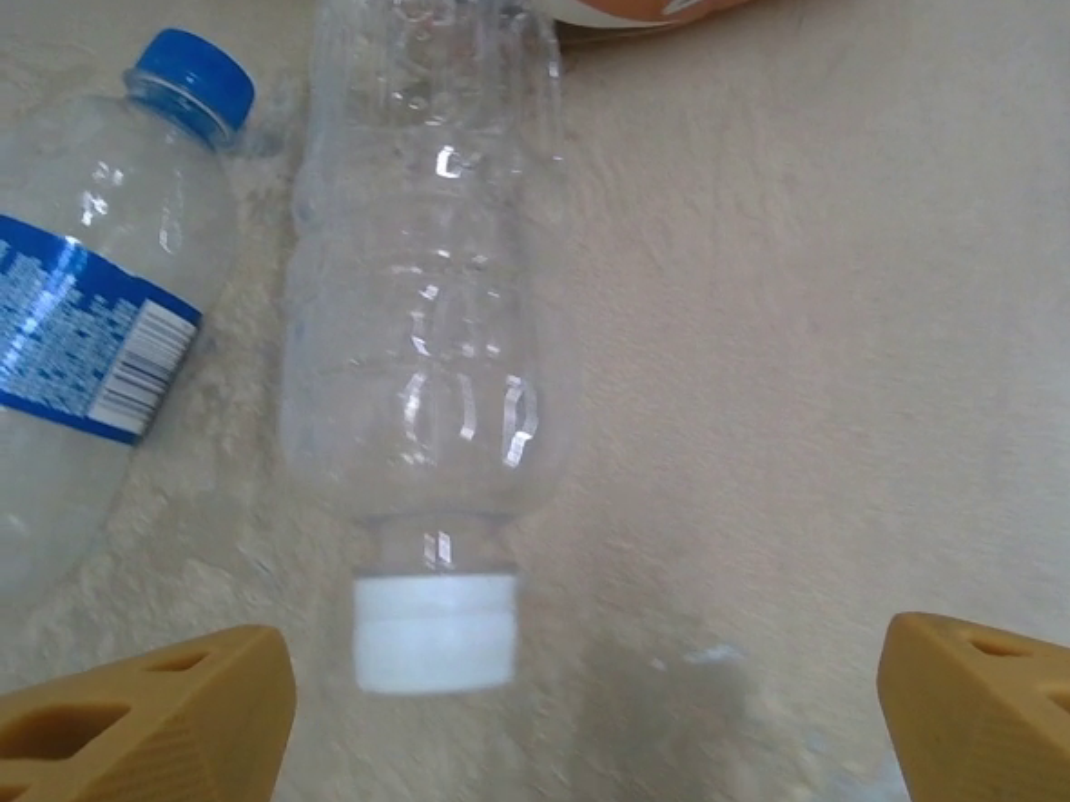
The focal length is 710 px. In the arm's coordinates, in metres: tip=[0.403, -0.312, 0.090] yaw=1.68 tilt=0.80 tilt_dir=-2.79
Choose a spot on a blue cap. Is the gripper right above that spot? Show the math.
Blue cap: pixel (178, 58)
Spot straight below the gripper: (653, 638)
Gap right in the image ≈ -0.124 m
Gap up in the image ≈ 0.152 m
Image right, in the arm's axes = (cos(yaw), sin(yaw)) = (cos(1.68), sin(1.68)) = (-0.109, 0.994)
Image up, in the arm's axes = (-sin(yaw), cos(yaw)) = (-0.994, -0.109)
Move = gap right × image right + gap up × image up = -0.124 × (-0.109, 0.994) + 0.152 × (-0.994, -0.109) = (-0.138, -0.140) m
Goal = tip + move = (0.403, -0.312) + (-0.138, -0.140) = (0.265, -0.452) m
Distance to move = √((-0.138)² + (-0.140)²) = 0.197 m
Lined up (within 0.02 m)? 0.197 ≥ 0.02, so no
